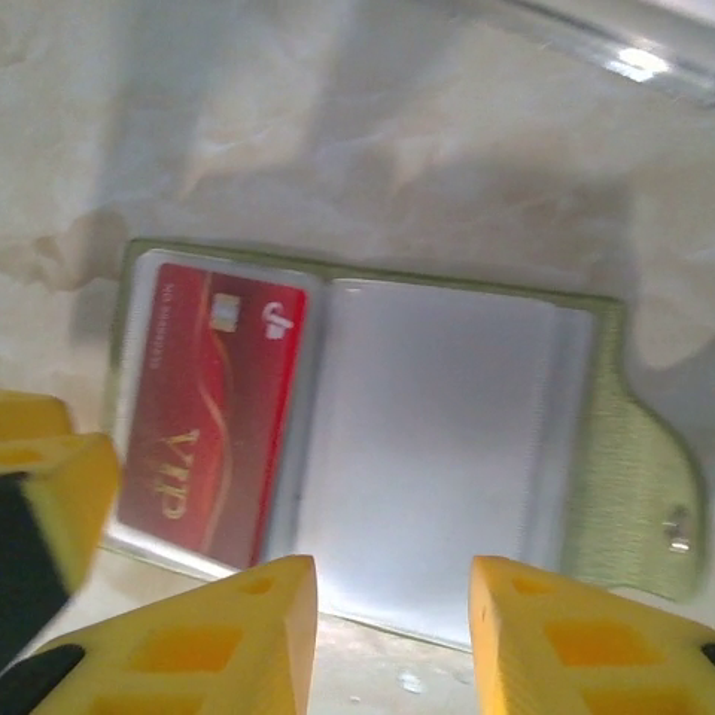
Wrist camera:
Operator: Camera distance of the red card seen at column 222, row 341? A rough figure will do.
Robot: about 18 cm
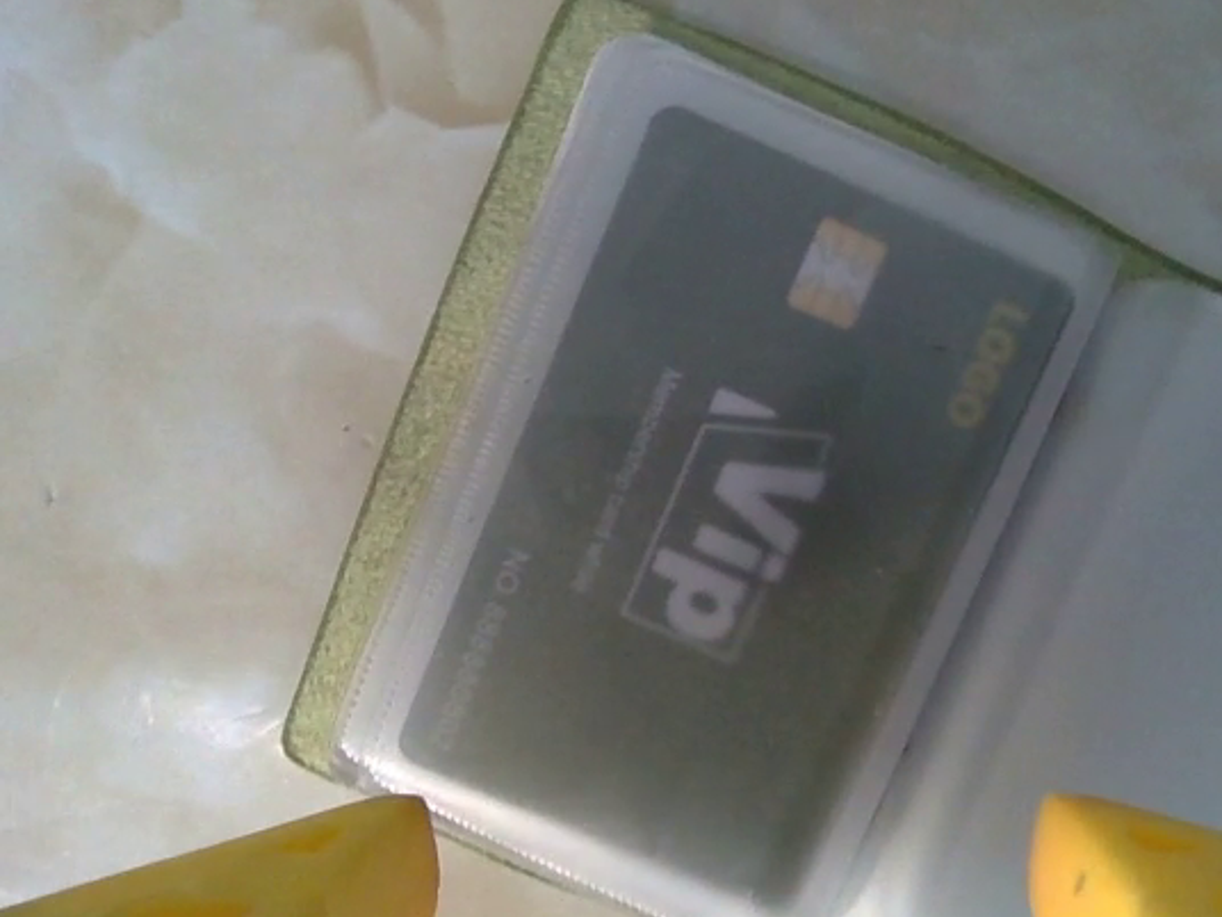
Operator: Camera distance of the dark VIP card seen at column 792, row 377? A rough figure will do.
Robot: about 11 cm
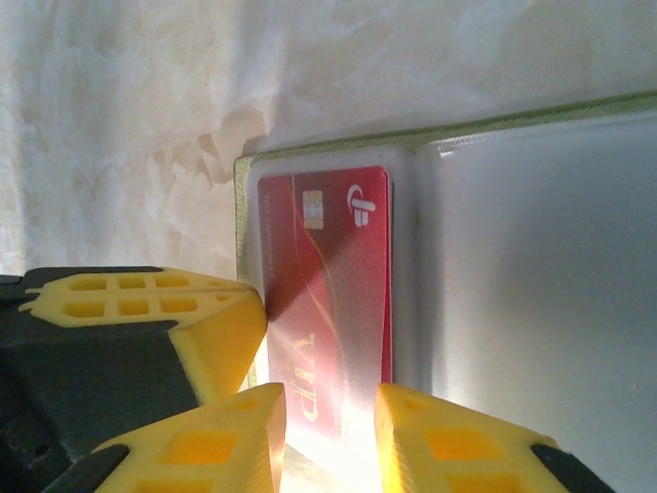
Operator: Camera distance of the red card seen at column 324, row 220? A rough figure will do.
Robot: about 11 cm
